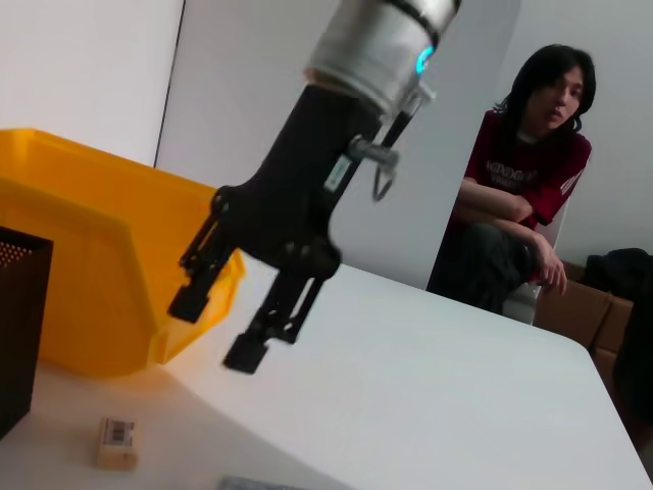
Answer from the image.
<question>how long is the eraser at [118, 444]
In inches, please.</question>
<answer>Approximately 1.2 inches.</answer>
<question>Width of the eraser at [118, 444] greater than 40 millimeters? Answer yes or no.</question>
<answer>No</answer>
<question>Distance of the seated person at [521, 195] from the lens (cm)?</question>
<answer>Around 177.2 centimeters.</answer>
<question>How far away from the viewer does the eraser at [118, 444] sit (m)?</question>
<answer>0.350 meters from the camera.</answer>
